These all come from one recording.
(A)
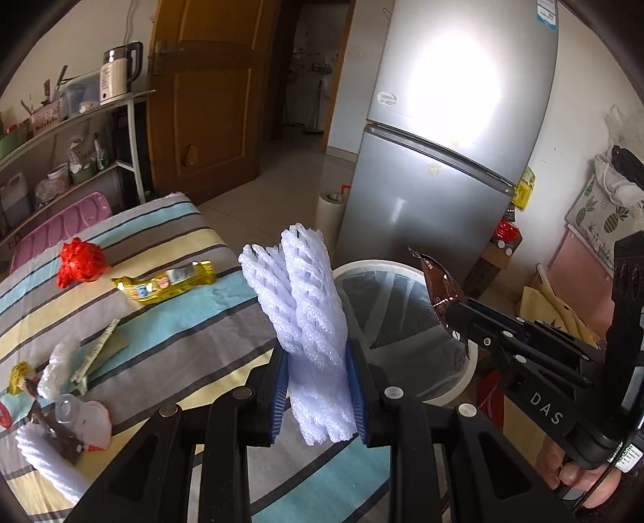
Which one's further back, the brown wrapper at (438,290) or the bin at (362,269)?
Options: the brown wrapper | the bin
the bin

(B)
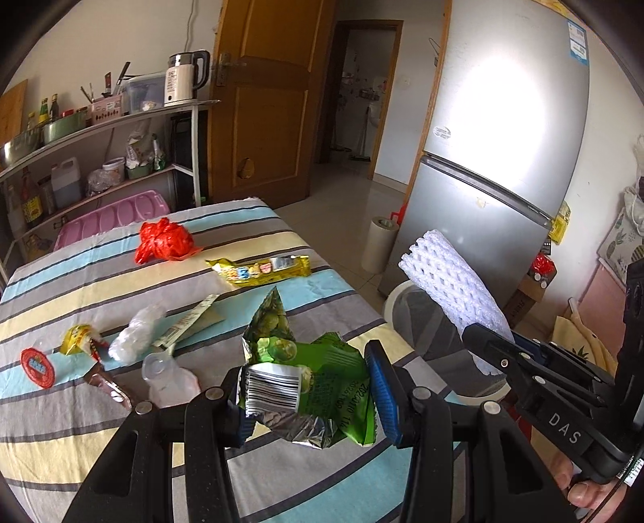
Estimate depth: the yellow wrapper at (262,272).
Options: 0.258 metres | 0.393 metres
0.258 metres

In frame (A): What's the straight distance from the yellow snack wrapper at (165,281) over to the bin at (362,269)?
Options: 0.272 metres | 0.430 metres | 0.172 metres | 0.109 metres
0.272 metres

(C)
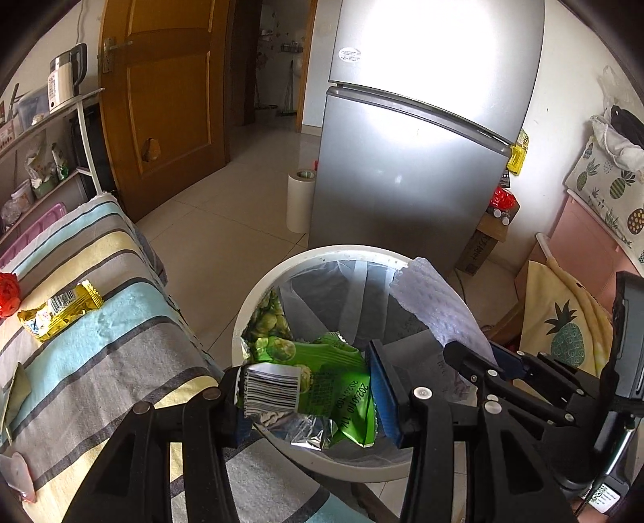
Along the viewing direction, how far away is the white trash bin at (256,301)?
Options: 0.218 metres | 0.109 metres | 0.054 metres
0.218 metres

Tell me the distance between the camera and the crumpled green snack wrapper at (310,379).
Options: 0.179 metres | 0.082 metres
0.082 metres

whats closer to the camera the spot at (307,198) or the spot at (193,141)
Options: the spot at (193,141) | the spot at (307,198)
the spot at (307,198)

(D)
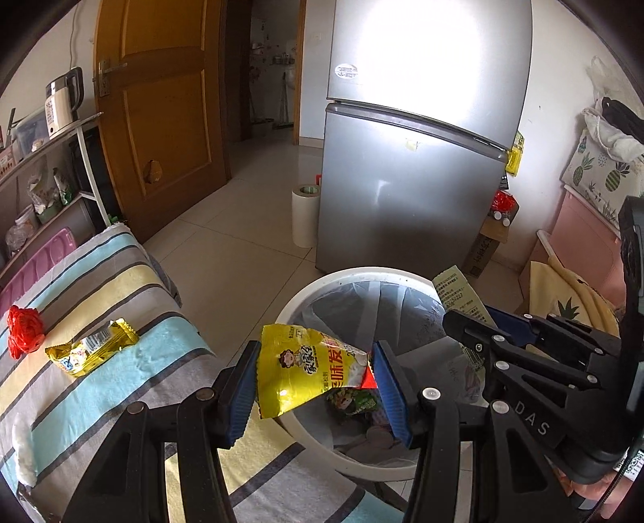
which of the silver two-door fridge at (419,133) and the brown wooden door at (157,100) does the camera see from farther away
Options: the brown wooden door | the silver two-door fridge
the brown wooden door

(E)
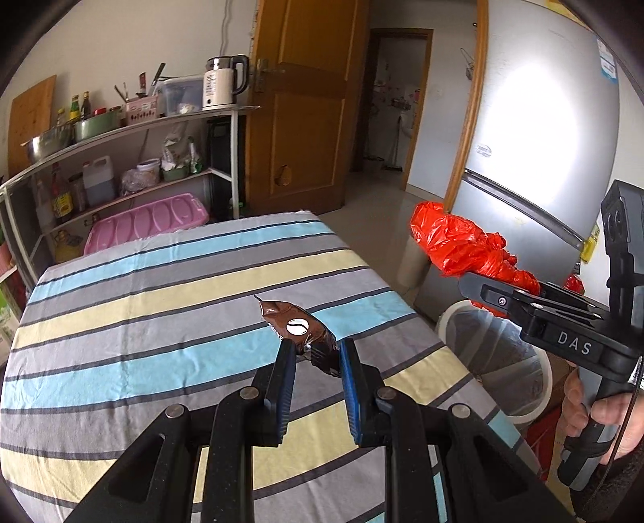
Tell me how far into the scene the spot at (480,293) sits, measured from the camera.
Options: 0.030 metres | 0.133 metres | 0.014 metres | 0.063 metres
0.133 metres

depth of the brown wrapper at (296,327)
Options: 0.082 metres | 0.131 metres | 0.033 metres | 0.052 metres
0.131 metres

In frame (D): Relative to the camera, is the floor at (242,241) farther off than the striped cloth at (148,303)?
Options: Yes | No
Yes

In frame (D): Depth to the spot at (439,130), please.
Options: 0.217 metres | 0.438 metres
0.438 metres

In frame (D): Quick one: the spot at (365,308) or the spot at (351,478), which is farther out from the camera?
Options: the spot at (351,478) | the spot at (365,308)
the spot at (365,308)

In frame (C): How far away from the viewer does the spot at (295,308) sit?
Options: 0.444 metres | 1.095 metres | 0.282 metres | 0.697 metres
0.282 metres

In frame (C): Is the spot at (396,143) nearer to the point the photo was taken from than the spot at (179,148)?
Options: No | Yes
Yes

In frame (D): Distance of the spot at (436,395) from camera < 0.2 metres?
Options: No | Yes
Yes

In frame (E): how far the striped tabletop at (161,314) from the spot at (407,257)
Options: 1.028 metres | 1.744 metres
1.028 metres

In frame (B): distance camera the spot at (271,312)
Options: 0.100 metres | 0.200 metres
0.100 metres

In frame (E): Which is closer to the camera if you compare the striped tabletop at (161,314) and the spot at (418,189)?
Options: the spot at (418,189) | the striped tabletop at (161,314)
the striped tabletop at (161,314)

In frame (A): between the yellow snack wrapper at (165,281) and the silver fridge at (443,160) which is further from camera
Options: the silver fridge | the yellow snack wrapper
the silver fridge

